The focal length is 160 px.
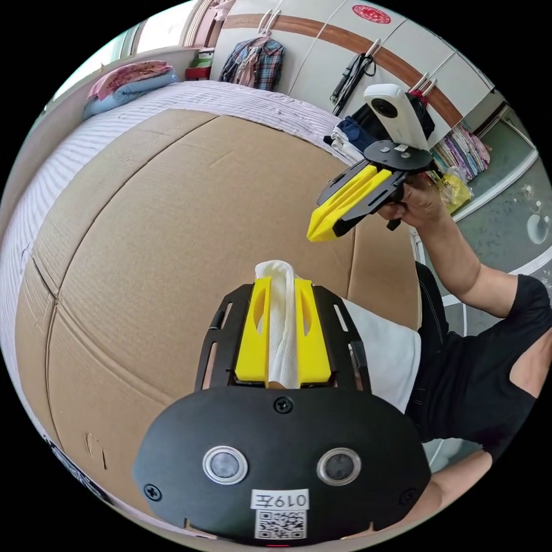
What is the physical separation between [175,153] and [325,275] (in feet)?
1.882

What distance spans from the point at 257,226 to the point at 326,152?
53.4 centimetres

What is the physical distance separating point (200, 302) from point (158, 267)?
113 millimetres

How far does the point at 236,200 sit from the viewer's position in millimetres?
355

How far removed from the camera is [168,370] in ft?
0.736

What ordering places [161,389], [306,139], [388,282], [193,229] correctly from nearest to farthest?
[161,389] < [193,229] < [388,282] < [306,139]

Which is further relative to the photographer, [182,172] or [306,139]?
[306,139]

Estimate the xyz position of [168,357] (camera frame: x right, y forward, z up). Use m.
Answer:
(-0.195, 0.231, -0.138)

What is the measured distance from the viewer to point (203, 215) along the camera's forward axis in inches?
12.63

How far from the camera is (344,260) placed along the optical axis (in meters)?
0.393

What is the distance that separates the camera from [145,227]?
0.273 m

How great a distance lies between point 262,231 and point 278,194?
13.1 centimetres

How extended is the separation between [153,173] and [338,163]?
67.5 cm

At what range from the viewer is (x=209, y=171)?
1.179ft

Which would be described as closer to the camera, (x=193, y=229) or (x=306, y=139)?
(x=193, y=229)

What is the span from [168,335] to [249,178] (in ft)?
1.374

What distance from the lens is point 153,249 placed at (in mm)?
270

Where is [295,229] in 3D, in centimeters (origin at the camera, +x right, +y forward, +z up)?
(4.2, 37.7, 12.2)

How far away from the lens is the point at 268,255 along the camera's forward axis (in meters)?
0.335

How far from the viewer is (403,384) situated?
30.2cm

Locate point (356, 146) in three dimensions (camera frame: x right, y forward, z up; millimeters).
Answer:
(416, 620, 708)

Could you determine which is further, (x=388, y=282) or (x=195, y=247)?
(x=388, y=282)

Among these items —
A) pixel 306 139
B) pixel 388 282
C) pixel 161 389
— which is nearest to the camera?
pixel 161 389
